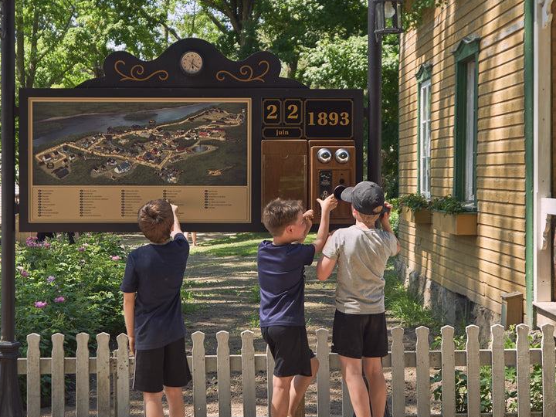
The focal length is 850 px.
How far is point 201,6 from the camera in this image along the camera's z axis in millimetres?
35911

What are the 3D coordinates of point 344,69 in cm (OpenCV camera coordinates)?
(171, -358, 2189)

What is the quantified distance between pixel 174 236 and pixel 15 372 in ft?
4.71

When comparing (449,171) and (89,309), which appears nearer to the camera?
(89,309)

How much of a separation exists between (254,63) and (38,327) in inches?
121

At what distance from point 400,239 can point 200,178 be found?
1047 centimetres

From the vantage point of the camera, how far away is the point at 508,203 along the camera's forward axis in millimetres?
8808

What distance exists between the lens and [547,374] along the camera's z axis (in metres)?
5.50

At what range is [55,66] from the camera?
30.9m

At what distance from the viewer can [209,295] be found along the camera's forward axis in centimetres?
1420

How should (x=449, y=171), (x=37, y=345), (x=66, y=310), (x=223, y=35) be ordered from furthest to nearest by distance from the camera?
(x=223, y=35), (x=449, y=171), (x=66, y=310), (x=37, y=345)

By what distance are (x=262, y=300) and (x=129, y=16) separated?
2491 centimetres

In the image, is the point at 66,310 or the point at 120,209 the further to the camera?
the point at 66,310

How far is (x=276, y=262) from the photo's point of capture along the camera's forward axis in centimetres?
463

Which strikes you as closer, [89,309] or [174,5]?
[89,309]

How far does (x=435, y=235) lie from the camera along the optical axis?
12.5 metres

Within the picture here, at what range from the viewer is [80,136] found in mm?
5765

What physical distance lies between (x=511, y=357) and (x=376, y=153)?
61.8 inches

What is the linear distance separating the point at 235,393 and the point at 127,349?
8.55 ft

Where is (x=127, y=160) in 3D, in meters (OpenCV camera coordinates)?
(-1.02, -0.33, 5.75)

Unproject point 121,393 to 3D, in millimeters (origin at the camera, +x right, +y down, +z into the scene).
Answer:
(-999, 1179, 5431)

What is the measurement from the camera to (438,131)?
11985mm

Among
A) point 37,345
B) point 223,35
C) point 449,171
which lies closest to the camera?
point 37,345
